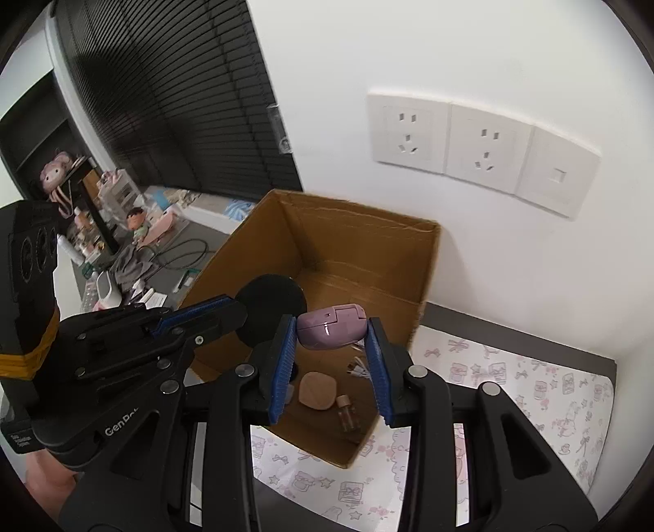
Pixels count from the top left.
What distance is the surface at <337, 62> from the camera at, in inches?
8.2
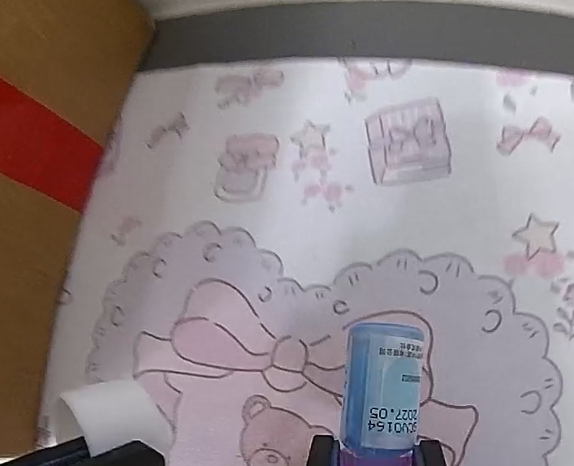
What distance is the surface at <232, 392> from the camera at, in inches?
9.3
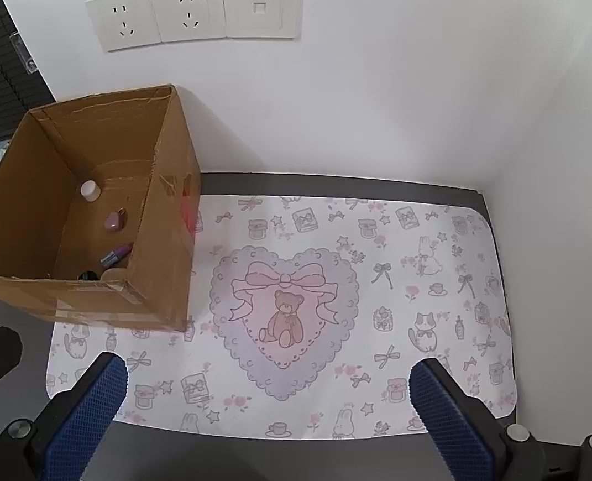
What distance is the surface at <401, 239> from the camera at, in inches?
22.8
